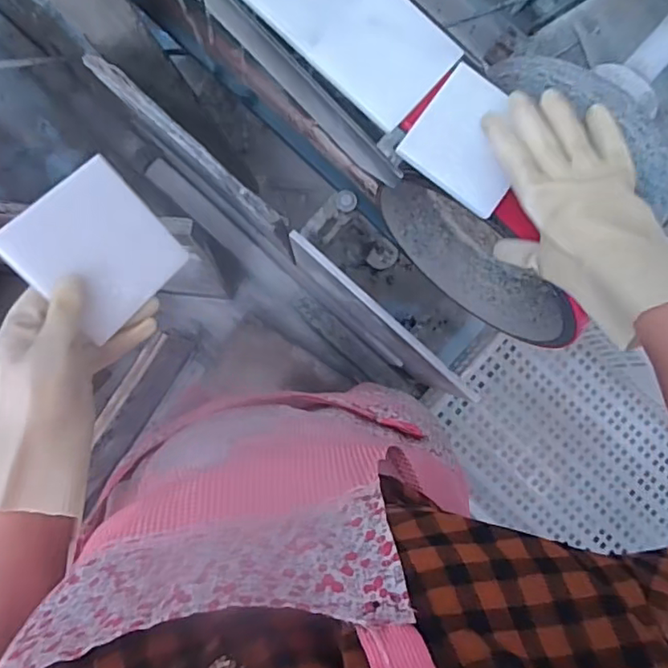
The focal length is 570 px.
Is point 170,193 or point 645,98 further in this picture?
point 170,193

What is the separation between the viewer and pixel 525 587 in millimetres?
216

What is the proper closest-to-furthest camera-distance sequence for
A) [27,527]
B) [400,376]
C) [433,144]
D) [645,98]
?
1. [27,527]
2. [433,144]
3. [645,98]
4. [400,376]

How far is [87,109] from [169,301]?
0.407 m

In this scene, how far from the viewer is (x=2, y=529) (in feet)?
1.148

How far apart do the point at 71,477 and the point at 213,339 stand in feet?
2.949

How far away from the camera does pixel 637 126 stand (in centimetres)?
54.4

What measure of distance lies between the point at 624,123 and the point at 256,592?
54.2cm

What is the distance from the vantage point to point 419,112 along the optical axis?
0.505 meters

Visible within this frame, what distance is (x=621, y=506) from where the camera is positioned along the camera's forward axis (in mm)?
1105

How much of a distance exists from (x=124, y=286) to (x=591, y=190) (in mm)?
360

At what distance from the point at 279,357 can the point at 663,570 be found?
101.8 cm

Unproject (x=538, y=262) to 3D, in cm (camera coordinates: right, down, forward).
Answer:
(16.7, -5.8, 46.9)

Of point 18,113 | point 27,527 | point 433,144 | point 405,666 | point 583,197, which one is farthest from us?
point 18,113

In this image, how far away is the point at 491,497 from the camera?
41.97 inches

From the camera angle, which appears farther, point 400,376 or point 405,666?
point 400,376

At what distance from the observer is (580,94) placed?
54.7 cm

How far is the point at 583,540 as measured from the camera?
1.101 meters

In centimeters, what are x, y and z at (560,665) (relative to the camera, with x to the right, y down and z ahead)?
(7.8, 11.4, 20.0)

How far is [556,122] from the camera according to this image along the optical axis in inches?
18.22

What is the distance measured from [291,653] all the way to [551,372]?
102.5cm

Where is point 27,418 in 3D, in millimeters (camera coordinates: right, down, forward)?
(-194, 54, 357)
